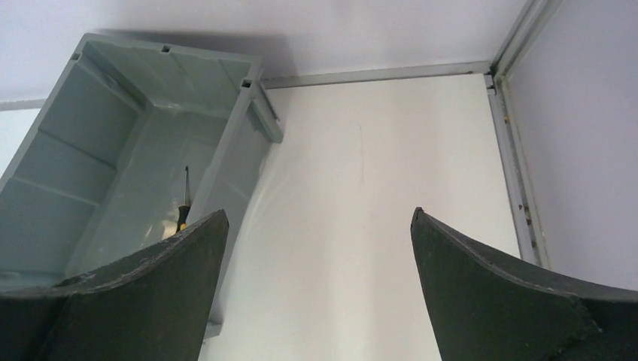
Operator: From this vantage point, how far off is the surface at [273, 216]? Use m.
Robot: It's roughly 0.530 meters from the lens.
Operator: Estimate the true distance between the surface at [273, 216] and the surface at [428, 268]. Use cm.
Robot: Roughly 42.4 centimeters in a straight line.
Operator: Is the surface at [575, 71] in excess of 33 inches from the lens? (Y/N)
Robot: N.
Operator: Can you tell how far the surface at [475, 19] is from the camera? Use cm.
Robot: Maybe 48.7 centimeters.
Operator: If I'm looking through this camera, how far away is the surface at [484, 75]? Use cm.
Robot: The camera is 57.6 centimeters from the surface at [484, 75].
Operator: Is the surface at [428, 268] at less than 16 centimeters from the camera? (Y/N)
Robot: Y.
